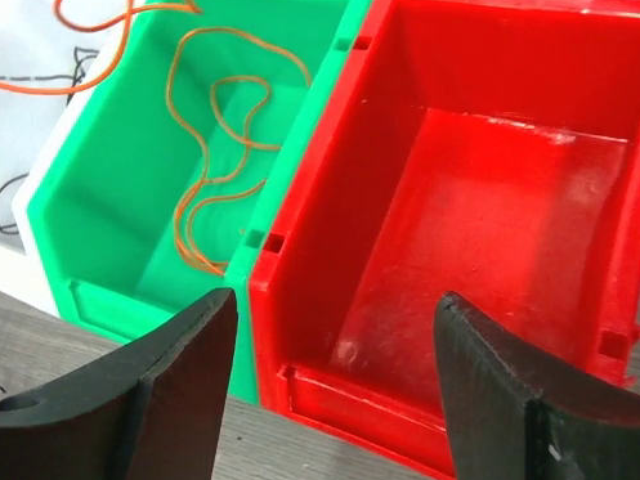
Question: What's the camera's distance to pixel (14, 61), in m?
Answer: 0.333 meters.

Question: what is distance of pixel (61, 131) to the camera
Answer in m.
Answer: 0.264 meters.

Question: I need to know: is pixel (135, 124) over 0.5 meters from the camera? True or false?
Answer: False.

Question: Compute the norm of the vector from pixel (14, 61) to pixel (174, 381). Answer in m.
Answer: 0.311 meters.

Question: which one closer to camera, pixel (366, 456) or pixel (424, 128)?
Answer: Pixel (366, 456).

